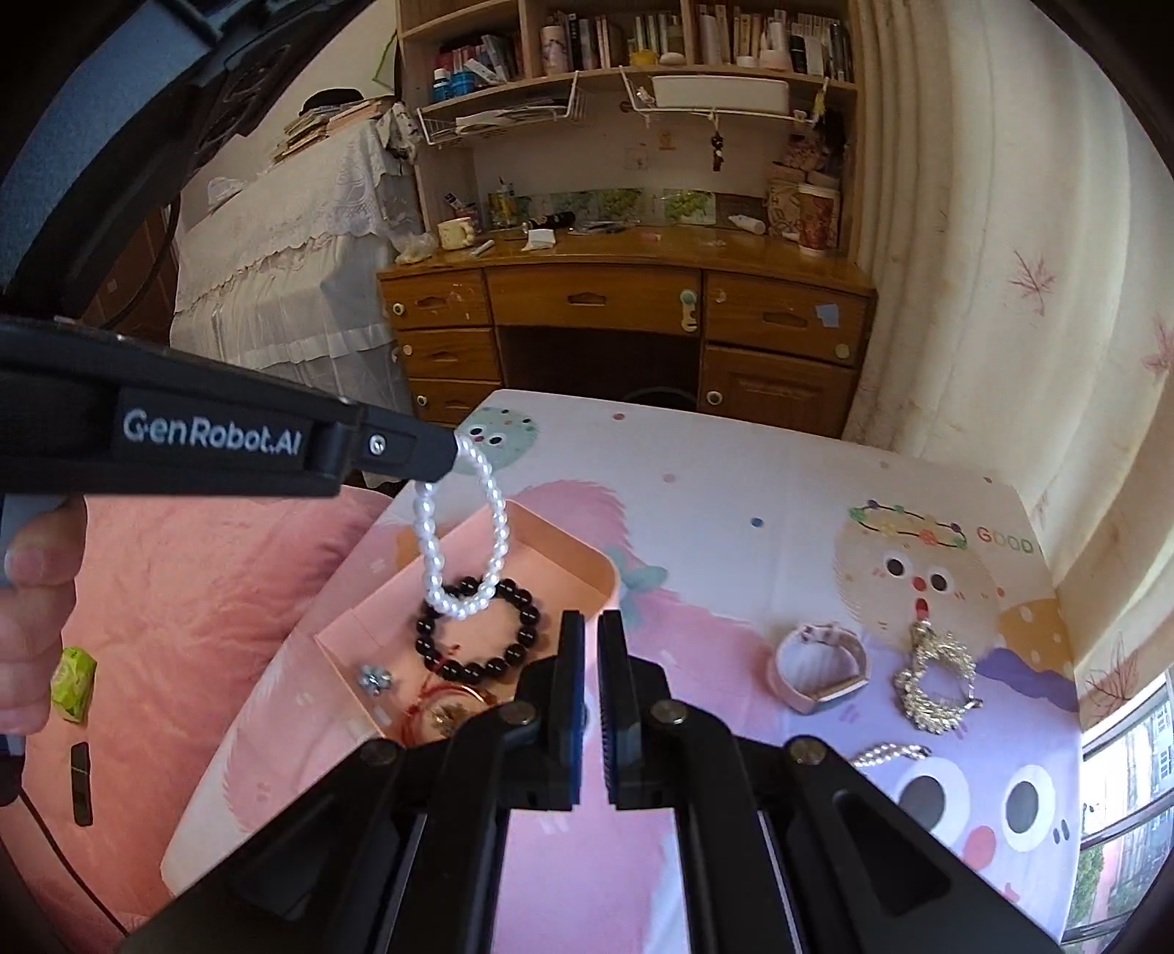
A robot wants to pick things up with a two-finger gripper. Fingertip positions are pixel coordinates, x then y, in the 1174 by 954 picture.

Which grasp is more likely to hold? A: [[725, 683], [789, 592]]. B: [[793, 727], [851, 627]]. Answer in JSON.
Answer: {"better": "B", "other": "misses"}

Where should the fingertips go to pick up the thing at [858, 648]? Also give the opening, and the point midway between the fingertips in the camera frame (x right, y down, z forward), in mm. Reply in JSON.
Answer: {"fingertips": [[770, 633], [865, 705]], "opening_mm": 85, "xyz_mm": [150, 107, 251]}

